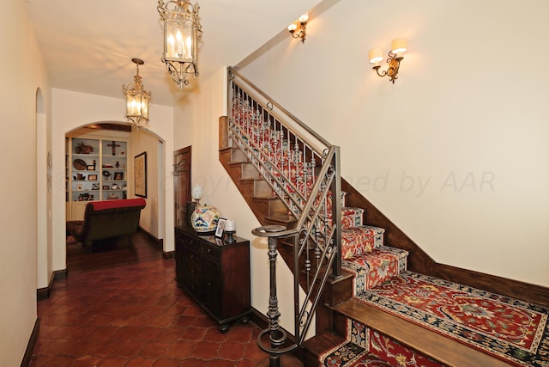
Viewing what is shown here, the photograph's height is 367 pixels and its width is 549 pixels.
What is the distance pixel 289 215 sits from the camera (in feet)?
8.20

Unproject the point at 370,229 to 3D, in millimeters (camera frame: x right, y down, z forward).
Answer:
(1024, 496, 2664)

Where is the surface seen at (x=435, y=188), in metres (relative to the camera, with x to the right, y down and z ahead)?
(1.54, 0.05, 2.38)

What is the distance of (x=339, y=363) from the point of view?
158cm

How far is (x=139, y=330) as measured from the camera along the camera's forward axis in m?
2.56

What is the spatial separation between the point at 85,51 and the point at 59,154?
79.4 inches

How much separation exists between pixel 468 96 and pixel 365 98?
3.24ft

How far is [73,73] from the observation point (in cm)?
344

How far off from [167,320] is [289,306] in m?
1.47

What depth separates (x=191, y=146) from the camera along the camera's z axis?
425cm

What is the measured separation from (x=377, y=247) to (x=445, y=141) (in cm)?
125

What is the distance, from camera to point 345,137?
3.11 meters

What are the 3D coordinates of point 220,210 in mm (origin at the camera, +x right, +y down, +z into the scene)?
(-749, 366, 3420)

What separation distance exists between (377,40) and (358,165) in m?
1.39

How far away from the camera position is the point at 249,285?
109 inches

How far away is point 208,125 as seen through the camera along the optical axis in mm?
3693

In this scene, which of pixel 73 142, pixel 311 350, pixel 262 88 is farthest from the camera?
pixel 73 142

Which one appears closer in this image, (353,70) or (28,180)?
(28,180)

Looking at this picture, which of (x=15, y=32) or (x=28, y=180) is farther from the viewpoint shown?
(x=28, y=180)

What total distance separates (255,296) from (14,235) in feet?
6.92

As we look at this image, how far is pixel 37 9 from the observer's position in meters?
2.16

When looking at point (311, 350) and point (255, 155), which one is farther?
point (255, 155)

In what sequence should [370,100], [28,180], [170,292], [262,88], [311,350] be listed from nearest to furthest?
[311,350] → [28,180] → [370,100] → [170,292] → [262,88]
